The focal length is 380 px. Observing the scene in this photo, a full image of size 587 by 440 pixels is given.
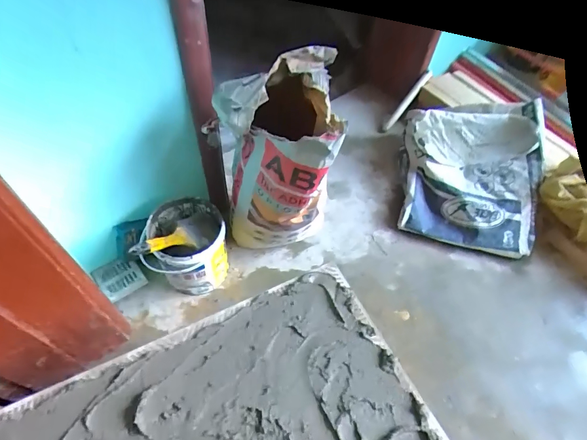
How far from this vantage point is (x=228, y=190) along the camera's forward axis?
126.2cm

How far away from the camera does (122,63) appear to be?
0.59 meters

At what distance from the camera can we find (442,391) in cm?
86.8

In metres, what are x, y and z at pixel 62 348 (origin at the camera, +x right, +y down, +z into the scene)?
(-0.470, 0.260, 0.773)

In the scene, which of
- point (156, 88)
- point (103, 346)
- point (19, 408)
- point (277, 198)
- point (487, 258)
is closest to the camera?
point (19, 408)

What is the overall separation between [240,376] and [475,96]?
1.22 m

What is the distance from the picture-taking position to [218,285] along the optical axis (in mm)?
1006

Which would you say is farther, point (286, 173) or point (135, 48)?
point (286, 173)

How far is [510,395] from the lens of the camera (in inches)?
33.89

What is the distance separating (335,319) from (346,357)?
2.48 inches

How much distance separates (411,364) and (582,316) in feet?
1.53

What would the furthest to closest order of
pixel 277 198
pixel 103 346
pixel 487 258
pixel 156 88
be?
pixel 487 258
pixel 103 346
pixel 277 198
pixel 156 88

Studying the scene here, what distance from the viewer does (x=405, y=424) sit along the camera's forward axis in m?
0.55

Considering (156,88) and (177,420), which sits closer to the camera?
(177,420)

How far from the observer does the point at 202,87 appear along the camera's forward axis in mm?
924

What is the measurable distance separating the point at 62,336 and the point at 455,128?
1134mm

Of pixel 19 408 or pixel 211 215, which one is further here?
pixel 211 215

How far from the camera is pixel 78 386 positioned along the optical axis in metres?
0.56

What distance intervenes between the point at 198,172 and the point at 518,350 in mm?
926

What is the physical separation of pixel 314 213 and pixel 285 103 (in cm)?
30.9

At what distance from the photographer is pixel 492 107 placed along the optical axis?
1.13m

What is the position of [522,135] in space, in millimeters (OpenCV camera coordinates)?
(657, -241, 1090)

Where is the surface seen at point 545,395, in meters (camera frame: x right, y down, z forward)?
(0.572, 0.398, 0.863)
